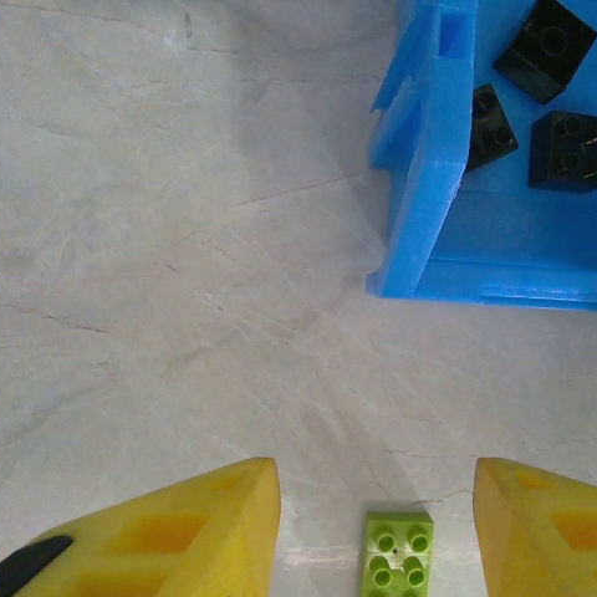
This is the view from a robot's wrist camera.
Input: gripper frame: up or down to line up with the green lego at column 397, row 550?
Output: down
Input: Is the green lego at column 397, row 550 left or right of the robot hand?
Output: right
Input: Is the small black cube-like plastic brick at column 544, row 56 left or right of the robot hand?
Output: right
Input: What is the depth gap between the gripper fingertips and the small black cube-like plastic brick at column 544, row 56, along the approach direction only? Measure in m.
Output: 0.176
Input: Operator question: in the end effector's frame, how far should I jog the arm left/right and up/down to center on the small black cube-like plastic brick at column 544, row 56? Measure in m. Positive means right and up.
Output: 0.077, 0.075
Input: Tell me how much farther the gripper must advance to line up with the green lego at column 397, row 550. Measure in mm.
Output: 83
